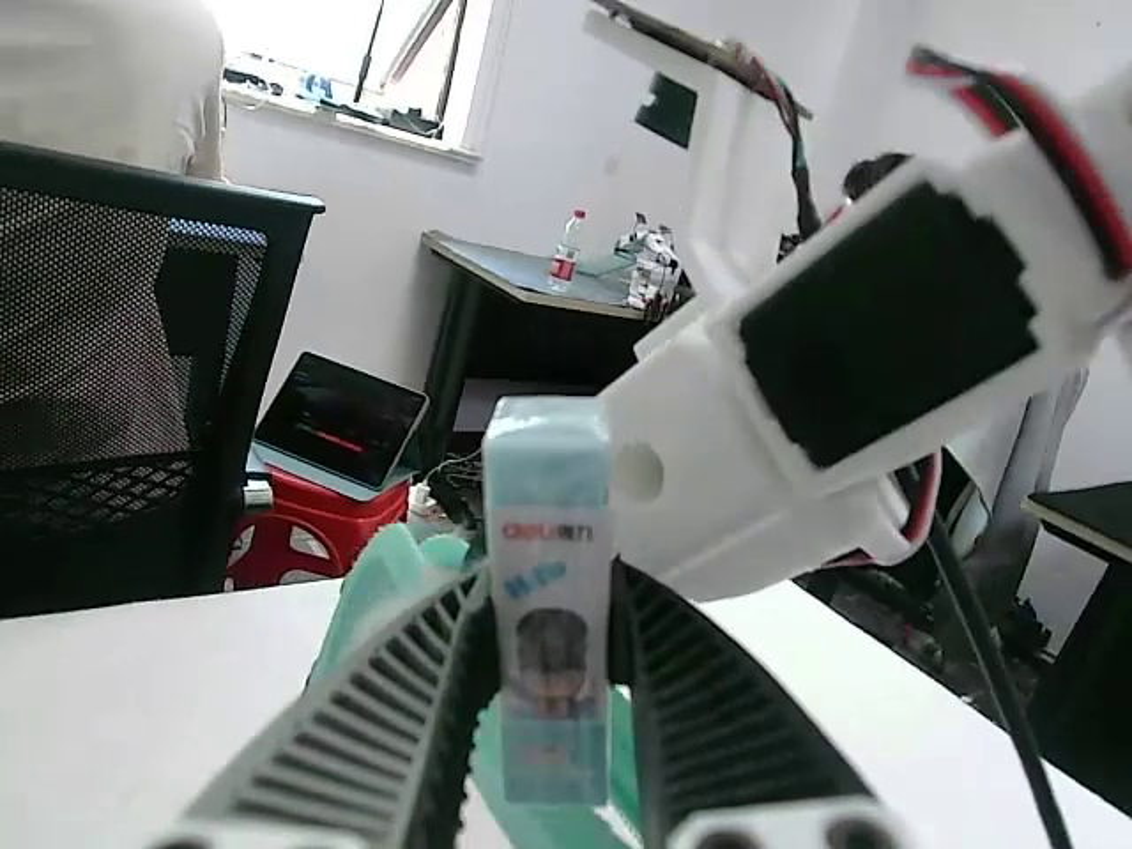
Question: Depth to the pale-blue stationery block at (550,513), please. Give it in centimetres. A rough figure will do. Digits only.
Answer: 11

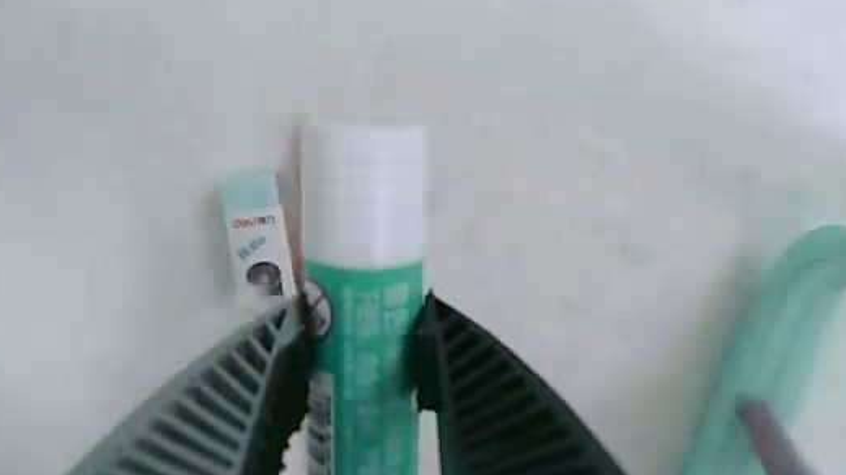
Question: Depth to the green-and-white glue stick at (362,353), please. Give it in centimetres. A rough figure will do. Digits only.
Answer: 13

